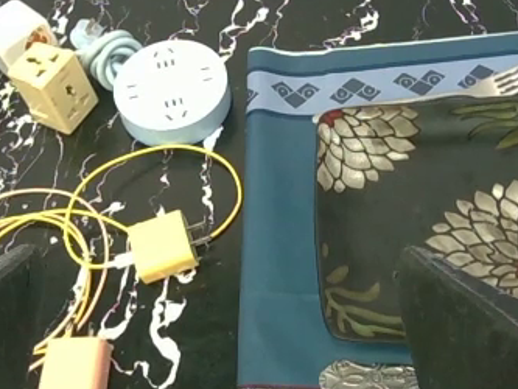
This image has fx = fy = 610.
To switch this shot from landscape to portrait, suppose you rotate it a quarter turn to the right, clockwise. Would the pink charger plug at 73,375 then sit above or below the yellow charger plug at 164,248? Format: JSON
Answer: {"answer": "above"}
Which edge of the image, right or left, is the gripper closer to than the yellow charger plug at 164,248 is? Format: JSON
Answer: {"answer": "right"}
